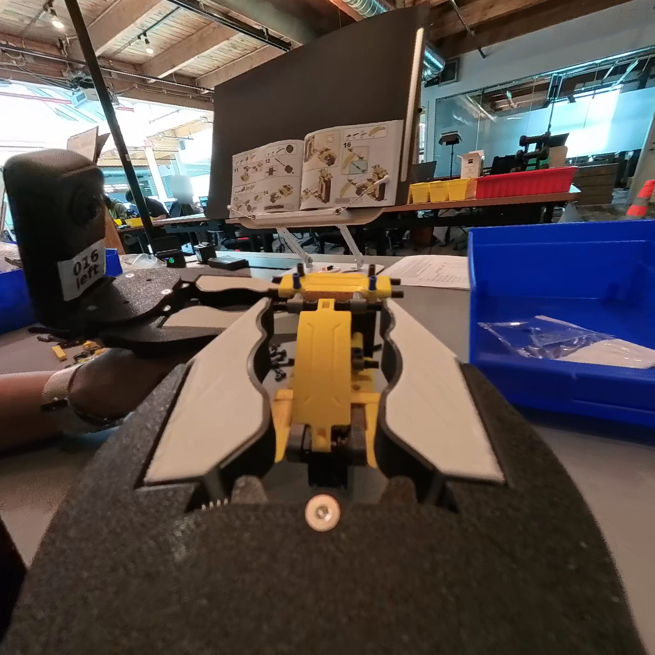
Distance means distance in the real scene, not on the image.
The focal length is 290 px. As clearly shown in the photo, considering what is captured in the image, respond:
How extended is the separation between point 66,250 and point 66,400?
121mm

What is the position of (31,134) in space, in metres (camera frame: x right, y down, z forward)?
(-4.723, -3.074, 4.729)

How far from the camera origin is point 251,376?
88 millimetres

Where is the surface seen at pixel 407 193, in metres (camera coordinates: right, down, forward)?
(0.124, -0.206, 0.449)

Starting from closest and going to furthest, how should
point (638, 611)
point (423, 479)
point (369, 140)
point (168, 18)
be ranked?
point (423, 479) < point (638, 611) < point (369, 140) < point (168, 18)

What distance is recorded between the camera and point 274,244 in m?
4.13

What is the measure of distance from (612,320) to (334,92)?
52.3cm

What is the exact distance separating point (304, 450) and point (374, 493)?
0.10 m

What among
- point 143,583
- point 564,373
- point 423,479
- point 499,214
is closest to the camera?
point 143,583

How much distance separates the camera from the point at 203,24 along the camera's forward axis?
4.60 m

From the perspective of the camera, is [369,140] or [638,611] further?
[369,140]

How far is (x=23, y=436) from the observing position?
239 mm

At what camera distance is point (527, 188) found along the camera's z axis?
1425mm

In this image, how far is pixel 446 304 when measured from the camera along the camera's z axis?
1.452 feet

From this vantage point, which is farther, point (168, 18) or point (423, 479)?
point (168, 18)

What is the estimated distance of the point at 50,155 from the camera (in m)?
0.15

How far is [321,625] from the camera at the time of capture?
40 millimetres

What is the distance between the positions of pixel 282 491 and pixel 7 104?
7294 millimetres

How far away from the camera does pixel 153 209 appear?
3362mm

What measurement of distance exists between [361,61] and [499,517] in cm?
61.5

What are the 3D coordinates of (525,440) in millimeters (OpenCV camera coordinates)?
(47, 27, 69)

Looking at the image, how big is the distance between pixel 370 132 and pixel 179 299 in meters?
0.42
